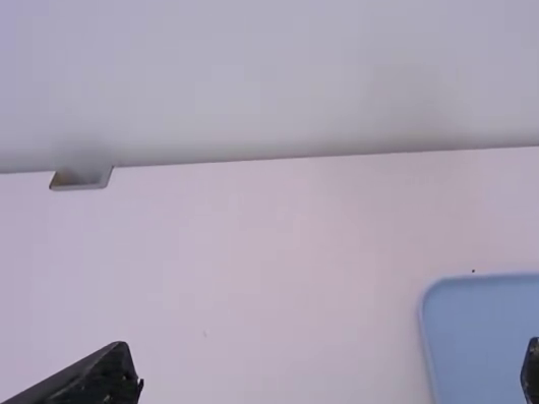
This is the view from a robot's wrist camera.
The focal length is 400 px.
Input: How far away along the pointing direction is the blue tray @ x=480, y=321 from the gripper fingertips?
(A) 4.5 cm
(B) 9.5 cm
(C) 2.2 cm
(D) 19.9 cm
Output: D
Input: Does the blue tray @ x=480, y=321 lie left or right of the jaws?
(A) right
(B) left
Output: A
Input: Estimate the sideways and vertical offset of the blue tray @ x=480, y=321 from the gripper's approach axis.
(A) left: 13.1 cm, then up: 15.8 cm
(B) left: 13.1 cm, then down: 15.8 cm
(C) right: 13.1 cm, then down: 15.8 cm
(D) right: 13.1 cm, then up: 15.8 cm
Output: C
